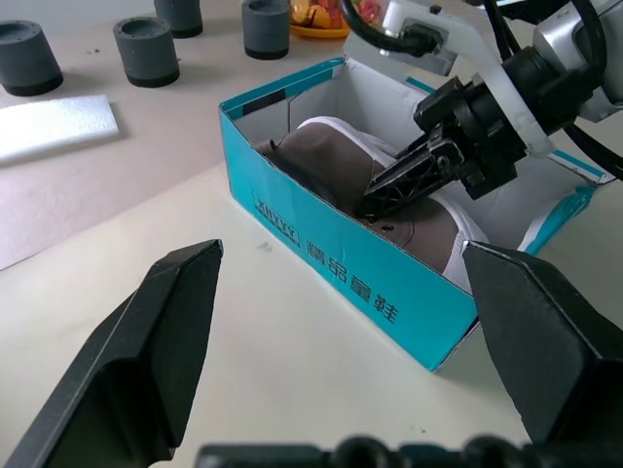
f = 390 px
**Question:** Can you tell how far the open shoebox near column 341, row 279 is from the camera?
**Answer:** 238 millimetres

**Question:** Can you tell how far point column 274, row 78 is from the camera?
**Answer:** 422 millimetres

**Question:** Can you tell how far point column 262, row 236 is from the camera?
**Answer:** 272 millimetres

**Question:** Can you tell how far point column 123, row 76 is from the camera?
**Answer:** 402 millimetres

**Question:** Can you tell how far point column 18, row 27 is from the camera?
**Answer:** 359 millimetres

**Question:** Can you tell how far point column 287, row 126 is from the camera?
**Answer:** 296 millimetres

